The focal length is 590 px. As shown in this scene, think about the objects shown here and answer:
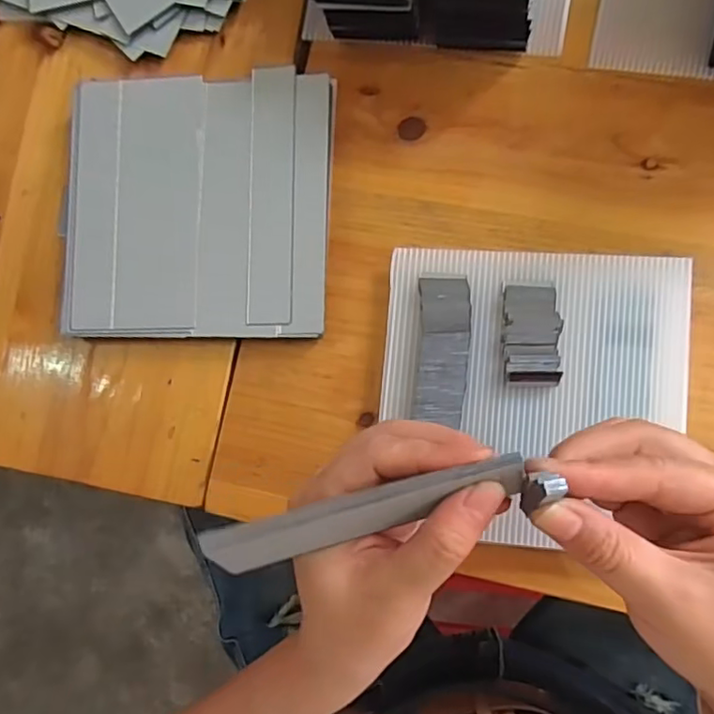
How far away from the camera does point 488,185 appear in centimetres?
36.0

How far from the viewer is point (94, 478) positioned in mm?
351

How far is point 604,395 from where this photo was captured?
31.4 cm

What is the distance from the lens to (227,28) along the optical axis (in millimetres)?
394

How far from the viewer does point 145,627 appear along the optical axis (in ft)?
3.653

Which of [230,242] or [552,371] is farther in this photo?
[230,242]

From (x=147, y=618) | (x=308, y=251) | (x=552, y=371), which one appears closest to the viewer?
(x=552, y=371)

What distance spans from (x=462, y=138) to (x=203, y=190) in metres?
0.158

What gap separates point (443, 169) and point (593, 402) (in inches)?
6.42

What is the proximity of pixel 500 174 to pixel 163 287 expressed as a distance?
210 mm

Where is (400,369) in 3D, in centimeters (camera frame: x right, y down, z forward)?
(2.4, 0.8, 32.8)

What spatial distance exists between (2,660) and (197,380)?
114.1 cm

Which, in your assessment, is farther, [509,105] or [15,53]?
[15,53]

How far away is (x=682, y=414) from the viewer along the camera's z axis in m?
0.309

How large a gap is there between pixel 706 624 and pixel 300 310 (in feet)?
0.806

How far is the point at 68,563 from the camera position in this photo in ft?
3.806

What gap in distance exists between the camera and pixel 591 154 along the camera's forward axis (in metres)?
0.356

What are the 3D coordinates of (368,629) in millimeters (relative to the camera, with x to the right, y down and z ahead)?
(4, 104, 212)

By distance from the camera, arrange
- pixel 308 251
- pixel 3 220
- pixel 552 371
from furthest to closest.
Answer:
pixel 3 220, pixel 308 251, pixel 552 371

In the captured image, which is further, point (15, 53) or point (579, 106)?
point (15, 53)

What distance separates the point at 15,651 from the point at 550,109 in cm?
132.1

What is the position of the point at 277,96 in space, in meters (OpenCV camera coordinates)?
(-0.047, -0.152, 0.369)

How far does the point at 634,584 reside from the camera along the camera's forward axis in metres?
0.198
